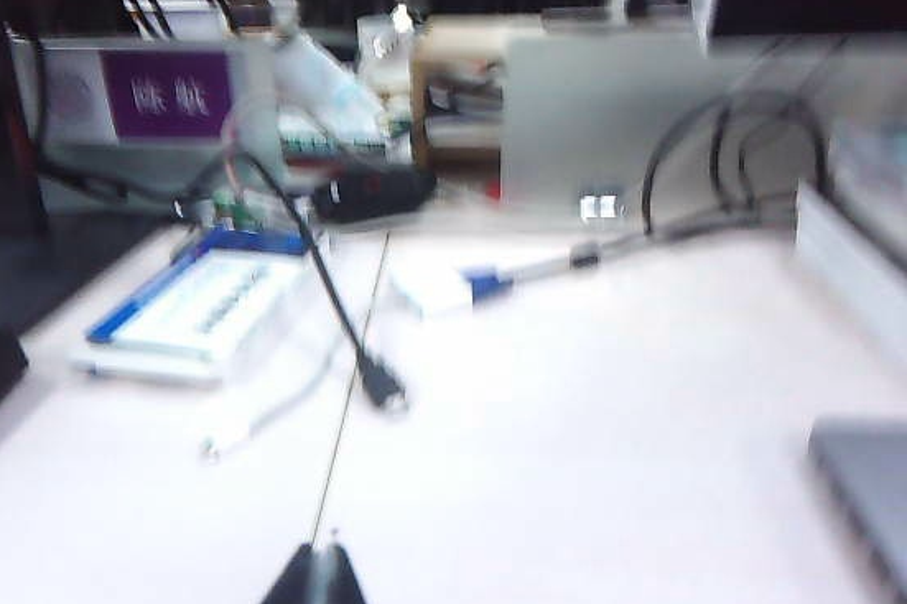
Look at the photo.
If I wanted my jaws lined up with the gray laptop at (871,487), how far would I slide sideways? right: 21.5 centimeters
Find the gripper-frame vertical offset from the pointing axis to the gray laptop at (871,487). down: 16.1 centimeters
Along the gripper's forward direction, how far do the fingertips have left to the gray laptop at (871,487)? 17.7 centimeters
